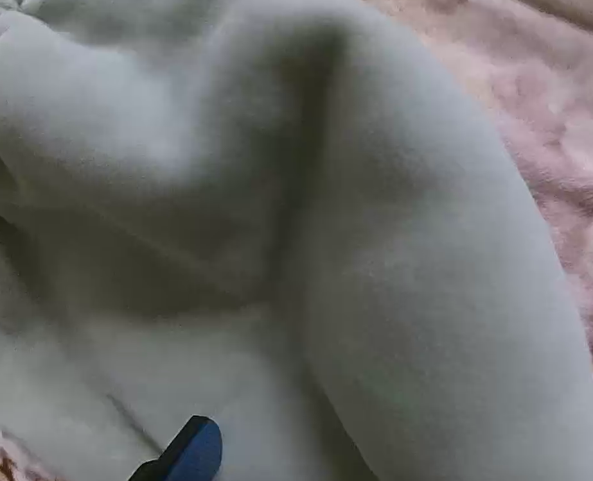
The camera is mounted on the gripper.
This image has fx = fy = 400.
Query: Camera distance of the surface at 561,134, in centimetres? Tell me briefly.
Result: Relative to the camera, the surface at 561,134 sits at a depth of 13.6cm.
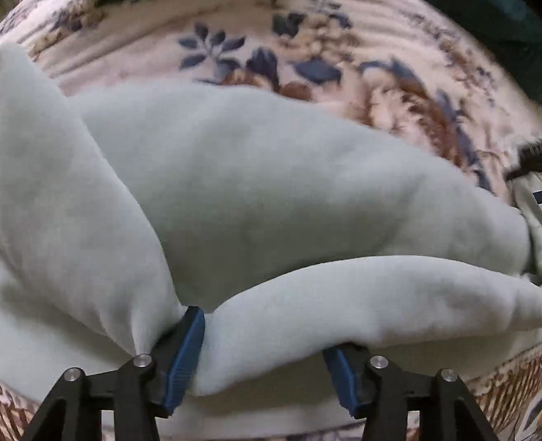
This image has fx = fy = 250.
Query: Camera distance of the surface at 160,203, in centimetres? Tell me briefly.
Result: Relative to the camera, the surface at 160,203 sits at a depth of 10.9cm.
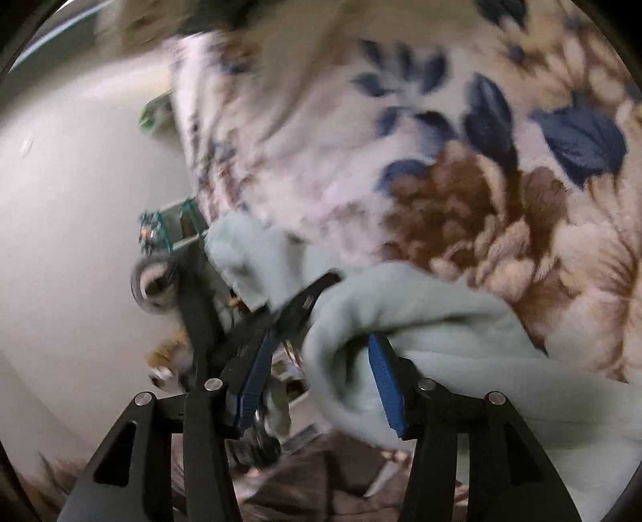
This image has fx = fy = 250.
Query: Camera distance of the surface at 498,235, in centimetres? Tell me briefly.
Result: Relative to the camera, the surface at 498,235 sits at a depth of 9.9cm.
